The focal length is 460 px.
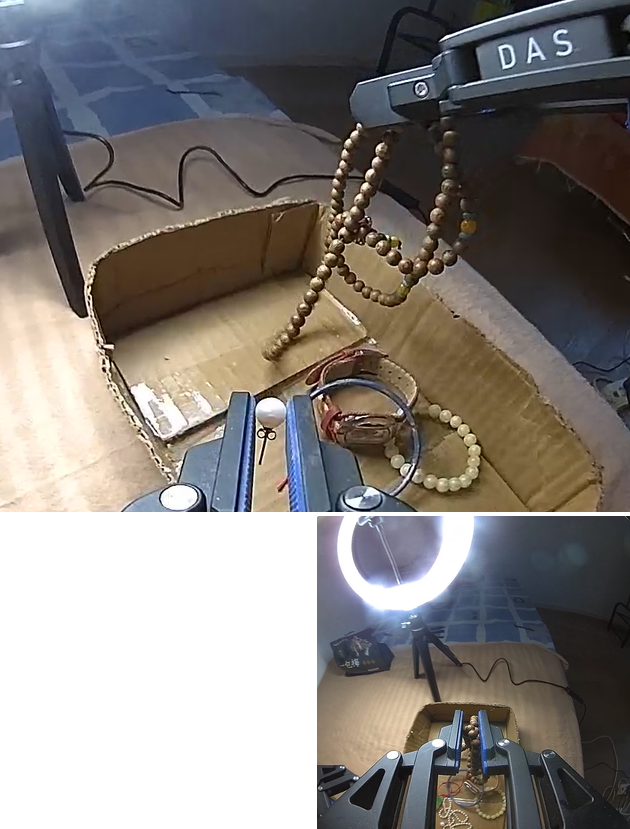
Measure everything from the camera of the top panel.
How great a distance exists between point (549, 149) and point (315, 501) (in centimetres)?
163.6

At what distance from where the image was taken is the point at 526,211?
51.05 inches

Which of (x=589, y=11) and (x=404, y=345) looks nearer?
(x=589, y=11)

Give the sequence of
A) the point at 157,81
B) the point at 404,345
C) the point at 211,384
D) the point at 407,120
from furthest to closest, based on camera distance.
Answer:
the point at 157,81
the point at 404,345
the point at 211,384
the point at 407,120

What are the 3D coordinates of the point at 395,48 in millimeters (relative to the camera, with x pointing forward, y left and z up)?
(1859, -370, 913)

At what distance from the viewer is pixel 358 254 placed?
29.8 centimetres

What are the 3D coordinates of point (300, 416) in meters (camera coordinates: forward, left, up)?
(0.107, 0.003, -0.039)

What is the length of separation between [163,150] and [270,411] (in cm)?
37.9

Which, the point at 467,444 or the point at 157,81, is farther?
the point at 157,81

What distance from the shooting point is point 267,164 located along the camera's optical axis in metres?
0.462

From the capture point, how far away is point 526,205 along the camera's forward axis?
1331mm

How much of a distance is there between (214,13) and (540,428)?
1.701 m

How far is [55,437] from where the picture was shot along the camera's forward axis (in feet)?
0.656

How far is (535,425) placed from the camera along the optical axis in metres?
0.221

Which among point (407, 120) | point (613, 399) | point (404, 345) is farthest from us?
point (613, 399)

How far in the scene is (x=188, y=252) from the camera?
0.870ft

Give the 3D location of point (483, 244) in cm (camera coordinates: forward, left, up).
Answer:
(110.4, -42.4, 3.4)

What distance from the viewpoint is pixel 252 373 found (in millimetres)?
256

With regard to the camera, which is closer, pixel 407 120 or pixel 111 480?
pixel 407 120

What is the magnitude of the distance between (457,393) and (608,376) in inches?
31.69

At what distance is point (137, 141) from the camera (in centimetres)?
44.5

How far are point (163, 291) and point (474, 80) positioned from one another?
8.41 inches

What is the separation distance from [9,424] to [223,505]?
0.196m
